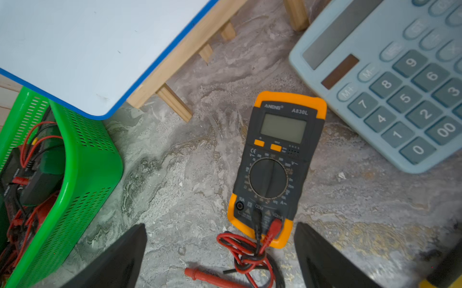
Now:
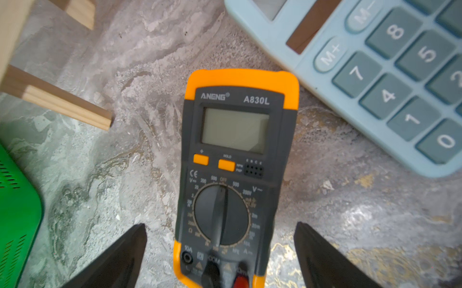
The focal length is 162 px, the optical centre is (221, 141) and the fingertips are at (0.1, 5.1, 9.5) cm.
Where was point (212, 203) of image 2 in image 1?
[263, 169]
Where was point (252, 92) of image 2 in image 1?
[297, 107]
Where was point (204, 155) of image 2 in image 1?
[262, 140]
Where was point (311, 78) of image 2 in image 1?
[334, 103]
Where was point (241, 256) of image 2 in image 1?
[278, 206]
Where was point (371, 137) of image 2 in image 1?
[372, 144]
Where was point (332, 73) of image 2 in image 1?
[348, 102]
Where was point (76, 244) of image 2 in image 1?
[143, 201]
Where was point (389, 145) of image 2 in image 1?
[382, 149]
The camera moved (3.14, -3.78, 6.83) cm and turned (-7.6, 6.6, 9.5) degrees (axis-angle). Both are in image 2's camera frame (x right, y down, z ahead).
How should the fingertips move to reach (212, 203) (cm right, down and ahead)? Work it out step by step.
Match in image 1: (263, 169)
Lens distortion: small
Corrected for the turn = (263, 169) rotated by (7.6, -6.6, -9.5) degrees = (245, 141)
Parallax in y = 141 - 203 = -62 px
Pixels from centre = 141 - 141 = 0 px
Depth = (focal length × move down - pixels from centre × move ahead) / parallax = (162 × (-3.78) - 0 × 6.83) / (-62) = (-612.36 - 0) / (-62) = -612.36 / (-62) = 9.9 cm
Right of the camera ≈ -0.5 cm
Down from the camera ≈ 3.5 cm
From the fingertips = (right, down, depth) - fingertips = (-0.5, 3.5, 9.9) - (0.1, 5.1, 9.5) = (-0.6, -1.6, 0.4) cm
Would closing now pinch that exact spot? maybe
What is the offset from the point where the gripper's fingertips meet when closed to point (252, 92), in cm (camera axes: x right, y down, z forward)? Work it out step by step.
Match in image 1: (297, 107)
Lens distortion: small
Corrected for the turn = (297, 107) rotated by (7.6, -6.6, -9.5) degrees = (270, 75)
Parallax in x = 270 - 252 = 18 px
Pixels from centre = 270 - 221 = 49 px
Depth = (focal length × move right - pixels from centre × move ahead) / parallax = (162 × 3.14 - 49 × 6.83) / 18 = (508.68 - 334.67) / 18 = 174.01 / 18 = 9.7 cm
Right of the camera = (x - centre x) × depth / focal length = (252 - 221) × 9.7 / 162 = 1.9 cm
Down from the camera = (y - centre y) × depth / focal length = (92 - 141) × 9.7 / 162 = -2.9 cm
From the fingertips = (right, down, depth) - fingertips = (1.9, -2.9, 9.7) - (0.1, 5.1, 9.5) = (1.8, -8.0, 0.2) cm
Would closing now pinch that exact spot? no
